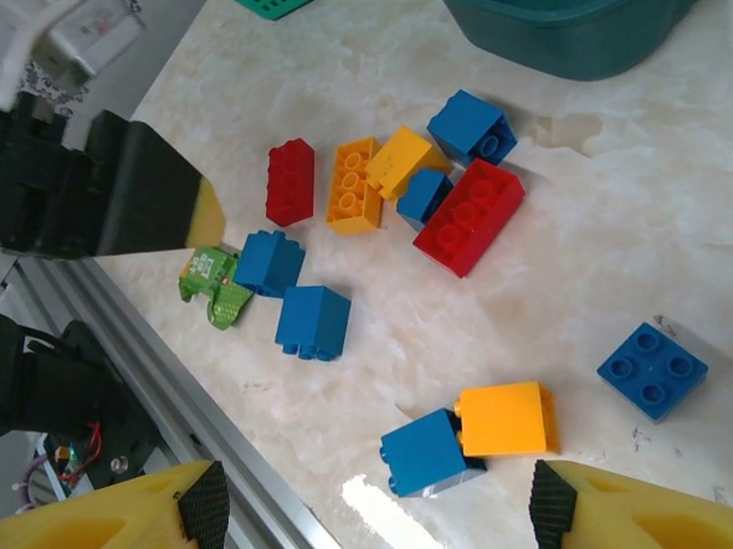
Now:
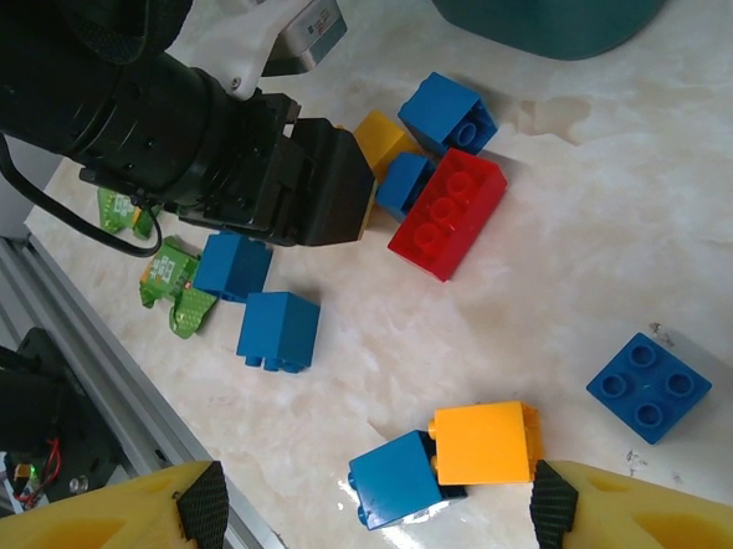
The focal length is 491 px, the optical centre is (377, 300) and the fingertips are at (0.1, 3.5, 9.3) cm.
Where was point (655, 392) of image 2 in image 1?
[658, 373]
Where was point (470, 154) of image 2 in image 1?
[491, 164]
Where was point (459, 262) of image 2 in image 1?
[477, 260]
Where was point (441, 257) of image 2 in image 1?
[460, 255]
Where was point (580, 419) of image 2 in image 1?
[591, 400]
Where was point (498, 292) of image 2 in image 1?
[517, 288]
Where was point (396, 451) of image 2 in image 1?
[425, 427]
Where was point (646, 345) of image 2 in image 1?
[650, 333]
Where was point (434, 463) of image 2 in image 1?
[459, 438]
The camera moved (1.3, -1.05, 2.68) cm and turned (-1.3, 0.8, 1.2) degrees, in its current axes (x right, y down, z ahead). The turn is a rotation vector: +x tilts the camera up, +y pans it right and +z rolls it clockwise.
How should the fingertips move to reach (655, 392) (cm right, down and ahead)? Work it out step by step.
Match in image 1: (658, 373)
Lens distortion: small
Without the rotation = (658, 373) rotated by (1.3, -0.8, -1.2) degrees = (649, 355)
Disparity in y = 355 - 392 = -37 px
Pixels from centre = 355 - 300 = 55 px
Depth = (focal length × move down - pixels from centre × move ahead) / disparity = (491 × (-1.05) - 55 × 2.68) / (-37) = (-515.55 - 147.4) / (-37) = -662.95 / (-37) = 17.9 cm
Right of the camera ≈ 10.3 cm
Down from the camera ≈ 3.4 cm
Offset = (right, down, depth) - fingertips = (10.3, 3.4, 17.9) - (0.1, 3.5, 9.3) = (10.2, -0.1, 8.6) cm
Would the fingertips close on that exact spot? no
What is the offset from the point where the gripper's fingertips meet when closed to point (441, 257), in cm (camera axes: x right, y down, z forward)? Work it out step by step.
Match in image 1: (460, 255)
Lens distortion: small
Without the rotation = (460, 255) rotated by (1.3, -0.8, -1.2) degrees = (452, 242)
Disparity in y = 242 - 257 = -15 px
Pixels from centre = 242 - 300 = -58 px
Depth = (focal length × move down - pixels from centre × move ahead) / disparity = (491 × (-1.05) - (-58) × 2.68) / (-15) = (-515.55 - (-155.44)) / (-15) = -360.11 / (-15) = 24.0 cm
Right of the camera = (x - centre x) × depth / focal length = (441 - 377) × 24.0 / 491 = 3.1 cm
Down from the camera = (y - centre y) × depth / focal length = (257 - 300) × 24.0 / 491 = -2.1 cm
Offset = (right, down, depth) - fingertips = (3.1, -2.1, 24.0) - (0.1, 3.5, 9.3) = (3.0, -5.6, 14.7) cm
Would the fingertips close on that exact spot? no
